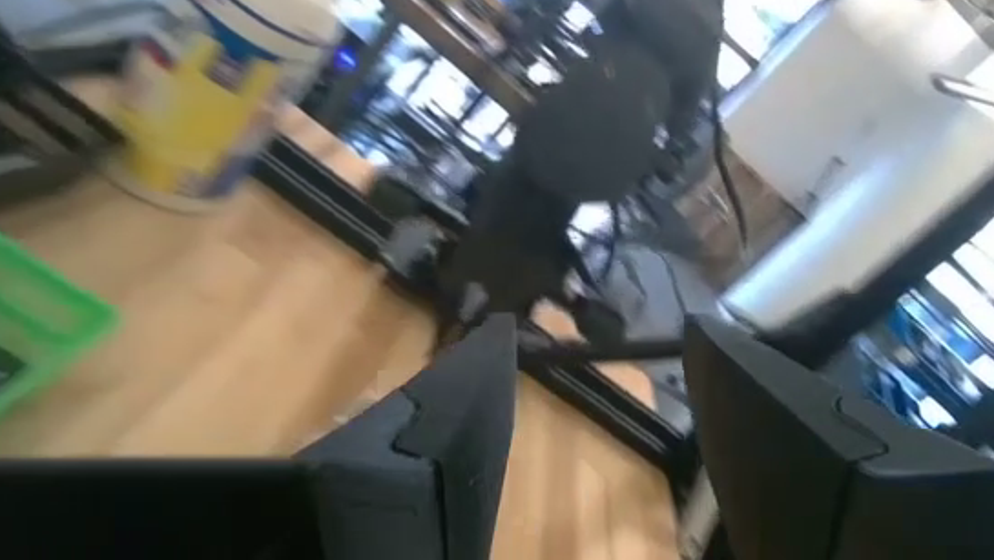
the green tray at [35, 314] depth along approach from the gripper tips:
17.5 cm
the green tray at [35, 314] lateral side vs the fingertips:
Left
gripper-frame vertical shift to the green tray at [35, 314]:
Down 8.6 cm
